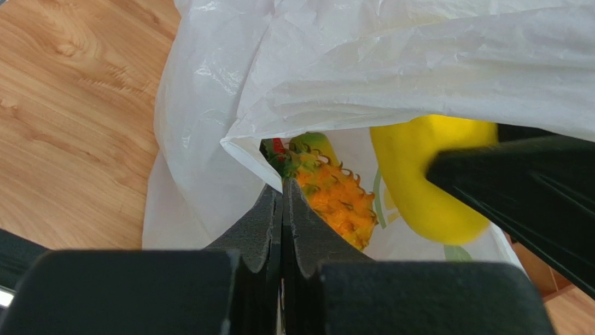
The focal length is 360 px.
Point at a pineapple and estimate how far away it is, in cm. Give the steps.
Location: (339, 200)
Edges: (290, 146), (372, 230)
Apparent size = sqrt((372 - 290)^2 + (230 - 146)^2) = 117 px
Real size: about 9.9 cm
Depth = focal length * real size / apparent size = 360 * 9.9 / 117 = 30.5 cm
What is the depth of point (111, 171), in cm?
33.7
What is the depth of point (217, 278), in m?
0.03
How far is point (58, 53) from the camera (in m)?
0.34
